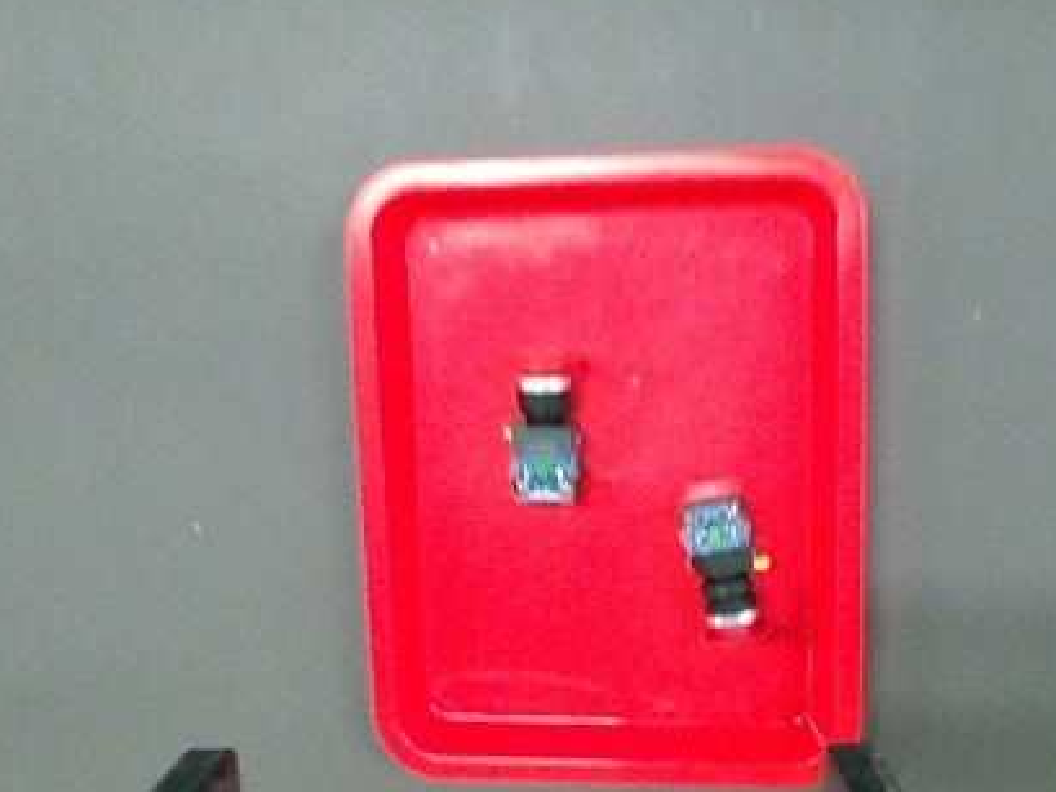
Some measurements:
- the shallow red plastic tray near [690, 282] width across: 10.3in.
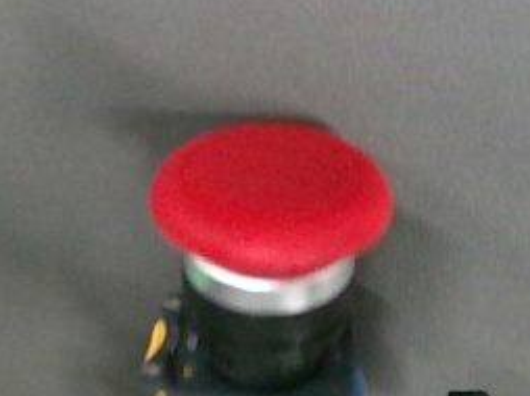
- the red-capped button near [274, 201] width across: 1.5in.
